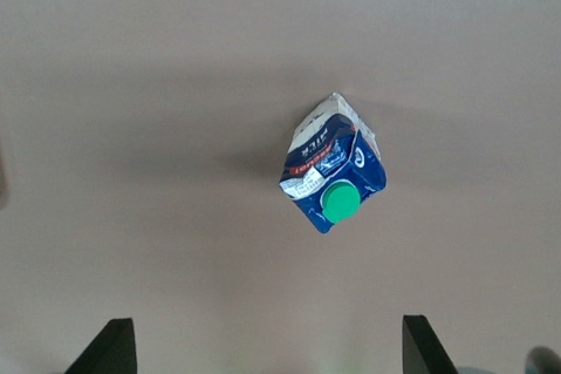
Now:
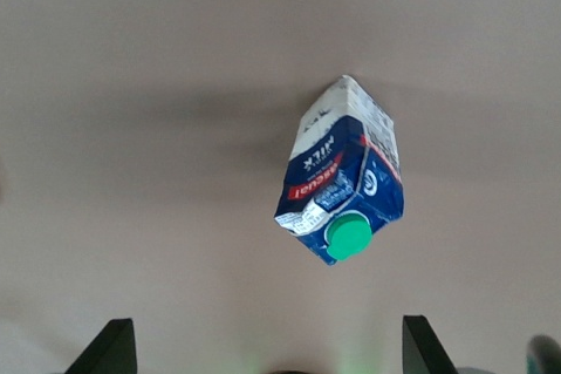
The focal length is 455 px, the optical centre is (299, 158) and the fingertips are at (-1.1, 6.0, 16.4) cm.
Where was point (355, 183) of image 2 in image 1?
[347, 153]
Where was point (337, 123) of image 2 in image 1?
[330, 119]
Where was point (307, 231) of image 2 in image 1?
[307, 194]
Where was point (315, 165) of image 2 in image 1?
[311, 151]
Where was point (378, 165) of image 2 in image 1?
[365, 147]
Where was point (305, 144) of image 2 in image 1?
[301, 140]
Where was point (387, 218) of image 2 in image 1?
[372, 189]
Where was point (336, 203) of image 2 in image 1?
[332, 169]
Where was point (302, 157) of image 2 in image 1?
[299, 149]
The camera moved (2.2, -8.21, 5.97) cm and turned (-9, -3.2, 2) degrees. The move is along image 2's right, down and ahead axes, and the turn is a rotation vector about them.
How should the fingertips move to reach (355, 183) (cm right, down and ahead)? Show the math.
Same point in image 1: (347, 153)
Lens distortion: small
Corrected for the turn = (347, 153) rotated by (9, 3.2, -2) degrees = (372, 78)
Shift in y = 78 - 183 = -105 px
Pixels from centre = 78 - 158 = -80 px
Depth = (focal length * move down - pixels from centre * move ahead) / shift = (455 * (-8.21) - (-80) * 5.97) / (-105) = (-3735.55 - (-477.6)) / (-105) = -3257.95 / (-105) = 31.0 cm
Right of the camera = (x - centre x) * depth / focal length = (355 - 299) * 31.0 / 455 = 3.8 cm
Down from the camera = (y - centre y) * depth / focal length = (183 - 158) * 31.0 / 455 = 1.7 cm
Offset = (right, down, depth) - fingertips = (3.8, 1.7, 31.0) - (-1.1, 6.0, 16.4) = (4.9, -4.3, 14.6) cm
Between the fingers? no
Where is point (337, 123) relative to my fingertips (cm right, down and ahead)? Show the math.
Same point in image 1: (330, 119)
Lens distortion: small
Corrected for the turn = (330, 119) rotated by (9, 3.2, -2) degrees = (354, 43)
Shift in y = 43 - 123 = -80 px
Pixels from centre = 43 - 158 = -115 px
Depth = (focal length * move down - pixels from centre * move ahead) / shift = (455 * (-8.21) - (-115) * 5.97) / (-80) = (-3735.55 - (-686.55)) / (-80) = -3049 / (-80) = 38.1 cm
Right of the camera = (x - centre x) * depth / focal length = (337 - 299) * 38.1 / 455 = 3.2 cm
Down from the camera = (y - centre y) * depth / focal length = (123 - 158) * 38.1 / 455 = -2.9 cm
Offset = (right, down, depth) - fingertips = (3.2, -2.9, 38.1) - (-1.1, 6.0, 16.4) = (4.3, -8.9, 21.7) cm
Between the fingers? no
